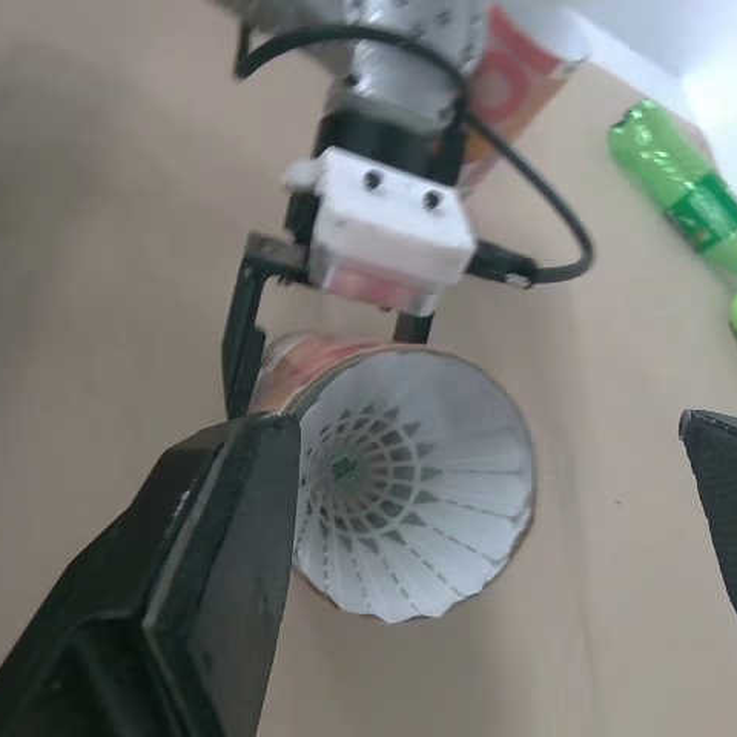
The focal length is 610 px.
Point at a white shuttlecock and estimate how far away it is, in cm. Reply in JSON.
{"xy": [403, 490], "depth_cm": 17.5}
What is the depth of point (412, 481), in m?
0.175
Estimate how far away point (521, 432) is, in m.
0.161
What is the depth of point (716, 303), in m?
0.581
